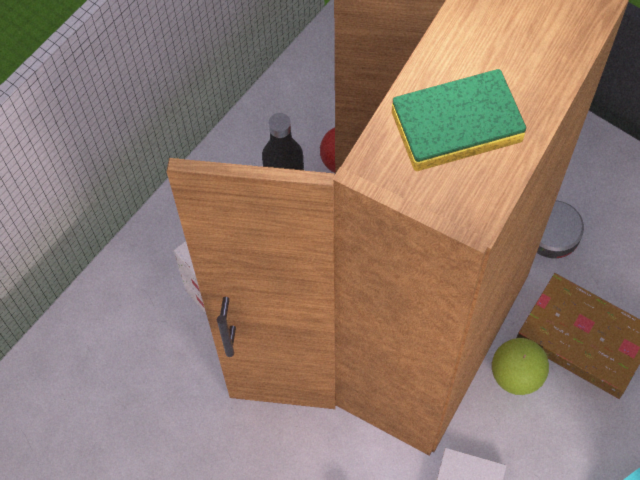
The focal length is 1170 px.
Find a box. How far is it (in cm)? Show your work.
Position in the image: (585, 335)
Opposite edges: (567, 369), (606, 301)
Size in pixels = √((606 - 567)² + (369 - 301)²) = 78 px
True size ≈ 11.7 cm
Depth = focal length · true size / size in pixels = 1170 · 11.7 / 78 = 175.5 cm
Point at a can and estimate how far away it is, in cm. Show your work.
Position in the image: (561, 232)
Opposite edges: (554, 258), (572, 207)
Size in pixels = √((572 - 554)² + (258 - 207)²) = 54 px
True size ≈ 8.3 cm
Depth = focal length · true size / size in pixels = 1170 · 8.3 / 54 = 179.8 cm
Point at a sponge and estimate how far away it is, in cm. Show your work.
Position in the image: (458, 119)
Opposite edges: (400, 135), (515, 103)
Size in pixels = √((515 - 400)² + (135 - 103)²) = 119 px
True size ≈ 10.8 cm
Depth = focal length · true size / size in pixels = 1170 · 10.8 / 119 = 106.2 cm
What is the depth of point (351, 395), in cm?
159.6
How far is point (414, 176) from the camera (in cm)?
106.0
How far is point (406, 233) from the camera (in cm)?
107.4
